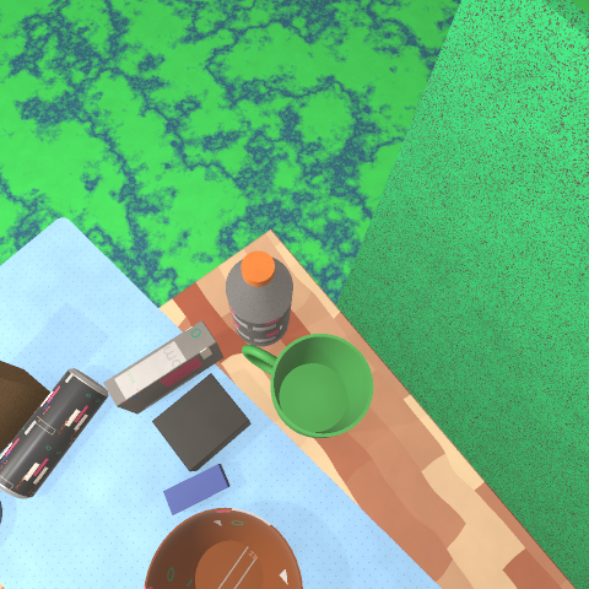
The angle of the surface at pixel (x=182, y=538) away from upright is 25°.
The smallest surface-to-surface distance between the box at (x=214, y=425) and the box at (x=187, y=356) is 18 mm.
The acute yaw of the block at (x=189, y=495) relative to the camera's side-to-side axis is 26°.
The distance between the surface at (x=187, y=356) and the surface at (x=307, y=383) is 153 mm.
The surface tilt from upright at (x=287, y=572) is 26°.
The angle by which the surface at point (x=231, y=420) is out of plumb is 90°.
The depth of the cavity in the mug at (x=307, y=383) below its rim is 105 mm.
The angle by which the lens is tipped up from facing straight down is 19°.
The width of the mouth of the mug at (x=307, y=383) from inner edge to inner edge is 93 mm.
